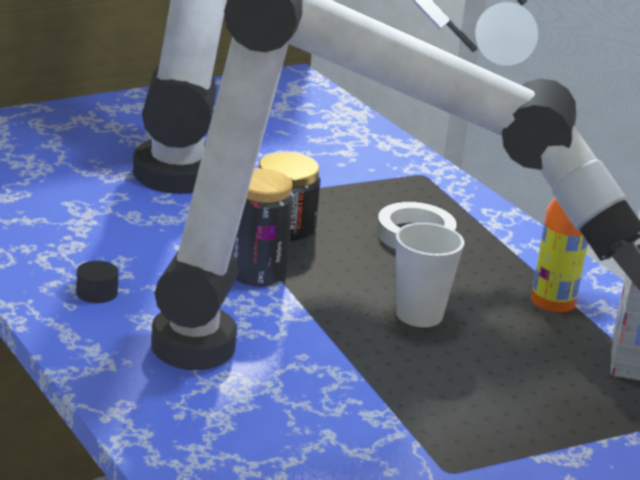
| length estimate for the cup at [425, 271] (meters) | 0.13 |
| direct distance the cup at [425, 271]–the bottle at [558, 262] (meters) | 0.19 |
| the cup at [425, 271] real width (meters) | 0.07 |
| the bottle at [558, 262] range from camera (meters) | 1.85 |
| Euclidean distance the jar at [264, 229] to the coaster at [506, 34] (meters) | 0.47 |
